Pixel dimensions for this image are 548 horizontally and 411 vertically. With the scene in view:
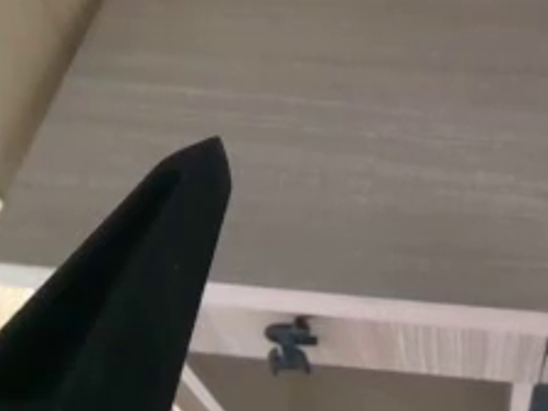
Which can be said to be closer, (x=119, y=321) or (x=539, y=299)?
(x=119, y=321)

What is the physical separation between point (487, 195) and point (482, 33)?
0.13m

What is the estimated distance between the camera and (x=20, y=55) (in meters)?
0.54

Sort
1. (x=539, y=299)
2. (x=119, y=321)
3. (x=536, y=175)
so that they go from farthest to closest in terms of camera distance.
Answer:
(x=536, y=175) → (x=539, y=299) → (x=119, y=321)

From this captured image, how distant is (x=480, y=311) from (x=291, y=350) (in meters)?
0.13

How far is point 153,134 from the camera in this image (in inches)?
20.11

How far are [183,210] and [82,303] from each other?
23 millimetres

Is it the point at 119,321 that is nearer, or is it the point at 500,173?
the point at 119,321

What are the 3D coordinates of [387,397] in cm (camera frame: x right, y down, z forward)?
(14.1, 23.8, 99.8)

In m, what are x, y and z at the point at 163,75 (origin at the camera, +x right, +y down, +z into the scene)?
(-0.066, -0.082, 0.537)

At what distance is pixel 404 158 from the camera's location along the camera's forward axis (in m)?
0.47

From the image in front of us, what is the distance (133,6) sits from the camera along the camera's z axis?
576mm

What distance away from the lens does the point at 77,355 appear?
0.304ft

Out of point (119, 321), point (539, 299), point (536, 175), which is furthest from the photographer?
point (536, 175)

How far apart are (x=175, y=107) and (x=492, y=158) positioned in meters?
0.20

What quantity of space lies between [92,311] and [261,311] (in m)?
0.38

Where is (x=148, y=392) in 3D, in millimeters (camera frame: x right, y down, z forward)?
(-15, 23, 106)

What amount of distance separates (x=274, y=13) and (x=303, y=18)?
20 millimetres

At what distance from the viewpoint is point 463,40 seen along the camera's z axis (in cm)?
51.6

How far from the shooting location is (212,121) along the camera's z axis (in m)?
0.51

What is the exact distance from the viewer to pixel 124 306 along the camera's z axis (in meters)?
0.10

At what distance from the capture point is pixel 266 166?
1.590 ft
